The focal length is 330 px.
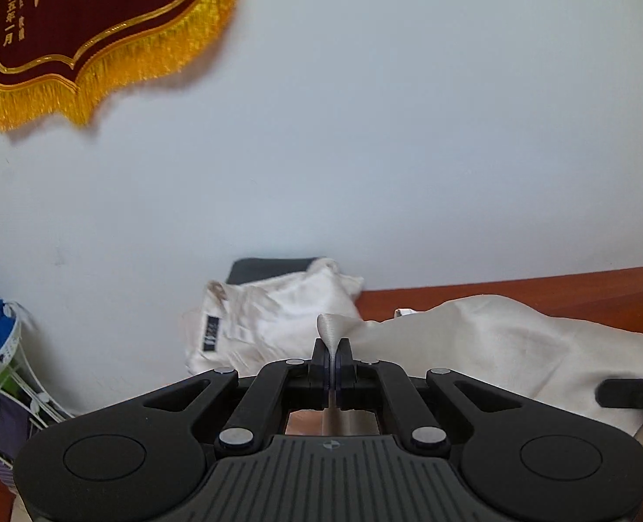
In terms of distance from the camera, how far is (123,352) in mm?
790

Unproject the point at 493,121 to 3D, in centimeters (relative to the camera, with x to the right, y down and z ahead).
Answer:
(28.3, -23.5, 46.0)

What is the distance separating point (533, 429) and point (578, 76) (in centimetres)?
65.0

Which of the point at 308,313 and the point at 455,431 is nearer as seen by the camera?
the point at 455,431

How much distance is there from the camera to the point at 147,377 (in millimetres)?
860

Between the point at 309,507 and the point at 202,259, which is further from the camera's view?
the point at 202,259

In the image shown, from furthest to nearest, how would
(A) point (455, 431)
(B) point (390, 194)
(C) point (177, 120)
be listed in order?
(B) point (390, 194) → (C) point (177, 120) → (A) point (455, 431)

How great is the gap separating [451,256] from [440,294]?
3.12 inches

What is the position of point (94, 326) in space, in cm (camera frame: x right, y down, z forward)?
(-62.2, 17.4, 73.0)

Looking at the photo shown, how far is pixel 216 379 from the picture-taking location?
9.2 centimetres

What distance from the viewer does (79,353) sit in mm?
808

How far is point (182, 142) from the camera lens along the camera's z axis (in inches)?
18.66

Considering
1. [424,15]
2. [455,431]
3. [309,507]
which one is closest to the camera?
[309,507]

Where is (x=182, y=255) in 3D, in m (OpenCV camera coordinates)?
(-0.271, -0.011, 0.604)

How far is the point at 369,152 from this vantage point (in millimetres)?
498

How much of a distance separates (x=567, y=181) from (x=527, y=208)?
0.362 ft

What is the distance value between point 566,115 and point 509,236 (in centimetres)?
27.9

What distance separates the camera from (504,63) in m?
0.398

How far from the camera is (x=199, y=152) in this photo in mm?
487

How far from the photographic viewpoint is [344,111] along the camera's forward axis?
0.458 meters

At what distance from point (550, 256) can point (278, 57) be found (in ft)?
2.251

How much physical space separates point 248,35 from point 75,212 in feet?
1.568
